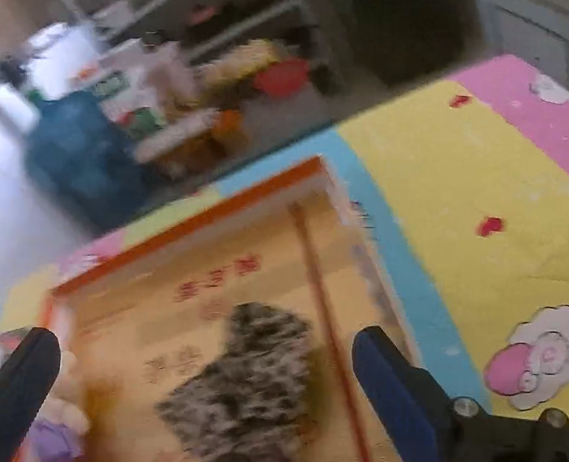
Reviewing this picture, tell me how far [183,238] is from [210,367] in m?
0.146

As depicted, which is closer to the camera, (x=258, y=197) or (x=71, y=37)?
(x=258, y=197)

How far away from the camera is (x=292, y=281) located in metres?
0.246

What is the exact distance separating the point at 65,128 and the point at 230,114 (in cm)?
45.4

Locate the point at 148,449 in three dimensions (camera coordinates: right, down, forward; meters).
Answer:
(-0.082, 0.145, 0.201)

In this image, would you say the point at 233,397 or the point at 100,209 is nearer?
the point at 233,397

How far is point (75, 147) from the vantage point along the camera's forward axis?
0.880 metres

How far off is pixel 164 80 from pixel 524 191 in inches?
52.29

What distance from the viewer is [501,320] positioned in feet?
0.574

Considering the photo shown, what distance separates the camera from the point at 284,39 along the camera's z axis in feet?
6.016

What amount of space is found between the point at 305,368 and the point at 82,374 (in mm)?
210

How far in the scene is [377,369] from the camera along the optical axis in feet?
0.331

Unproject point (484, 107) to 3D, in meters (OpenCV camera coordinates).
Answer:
(0.182, -0.104, 0.280)

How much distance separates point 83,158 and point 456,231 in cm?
98.0

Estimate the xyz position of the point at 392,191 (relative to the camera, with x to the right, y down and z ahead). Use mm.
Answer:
(82, -28, 270)

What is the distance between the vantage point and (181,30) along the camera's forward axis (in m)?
1.823

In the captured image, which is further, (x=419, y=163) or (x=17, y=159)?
(x=17, y=159)

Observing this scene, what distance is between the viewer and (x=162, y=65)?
1225mm

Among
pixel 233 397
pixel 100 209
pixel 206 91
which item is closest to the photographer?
pixel 233 397

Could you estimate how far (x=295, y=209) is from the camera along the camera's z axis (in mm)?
297

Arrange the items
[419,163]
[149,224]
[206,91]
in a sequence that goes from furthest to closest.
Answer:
[206,91] → [149,224] → [419,163]

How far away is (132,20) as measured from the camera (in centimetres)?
154.7

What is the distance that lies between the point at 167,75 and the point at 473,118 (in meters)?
1.245
